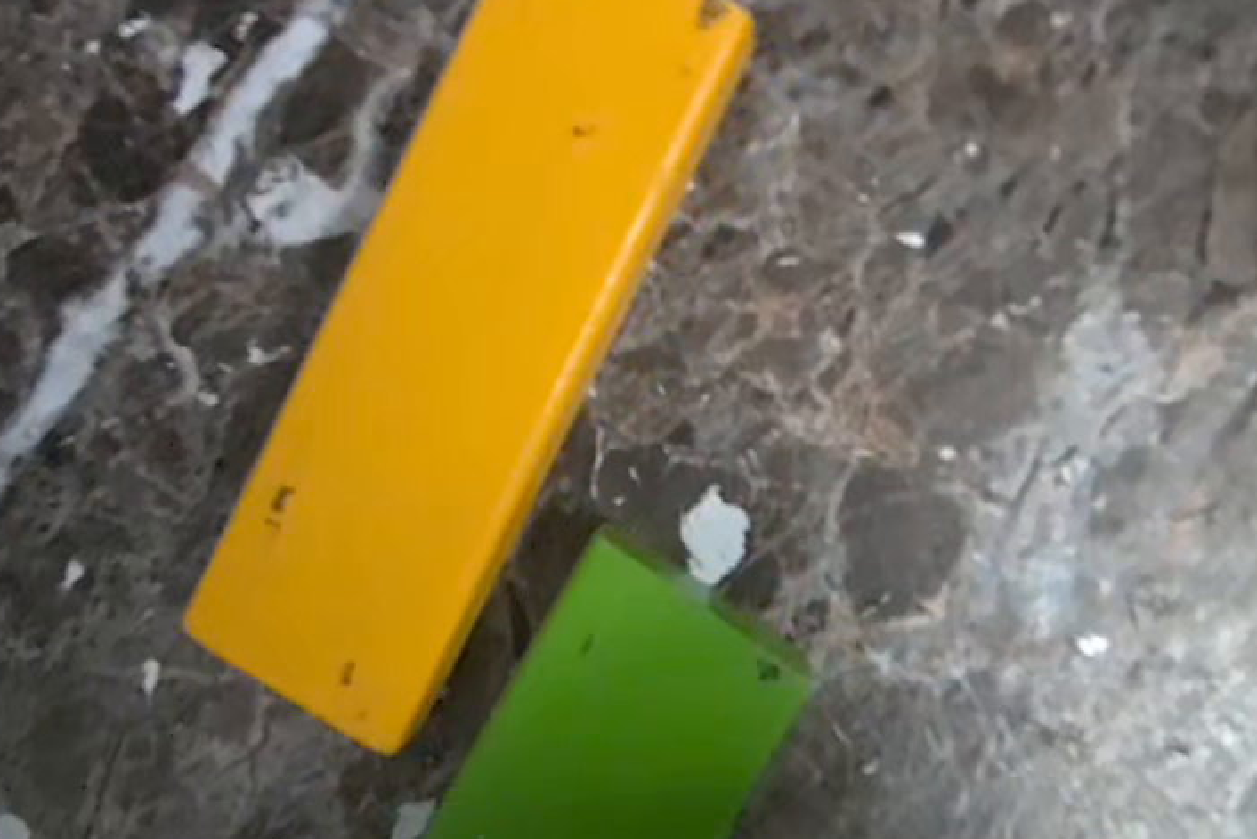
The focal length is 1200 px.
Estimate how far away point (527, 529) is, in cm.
15.2
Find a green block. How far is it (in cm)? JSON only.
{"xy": [648, 706], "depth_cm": 13.6}
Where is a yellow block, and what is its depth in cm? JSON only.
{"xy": [600, 52], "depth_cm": 13.6}
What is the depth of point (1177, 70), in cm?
14.5
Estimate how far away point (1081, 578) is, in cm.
14.6
